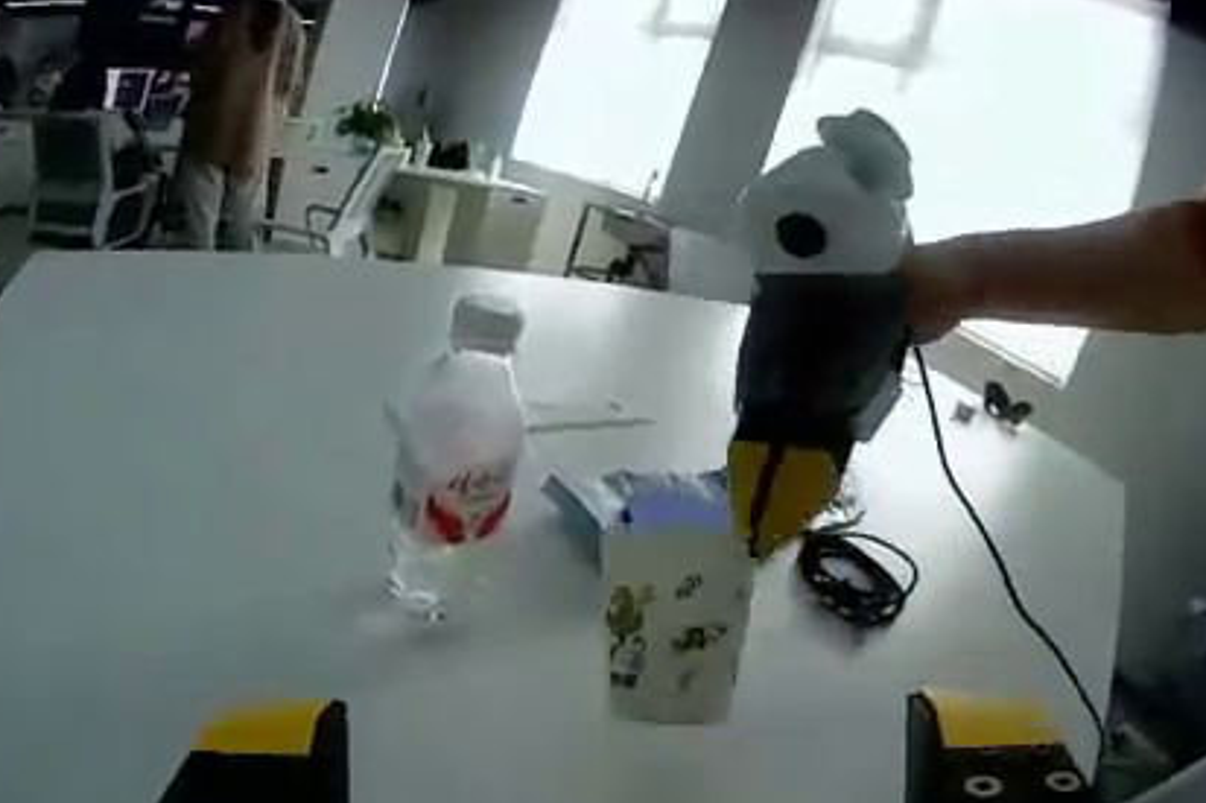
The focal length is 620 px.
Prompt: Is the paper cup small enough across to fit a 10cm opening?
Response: Yes

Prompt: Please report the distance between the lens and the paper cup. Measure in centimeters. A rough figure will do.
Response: 23cm

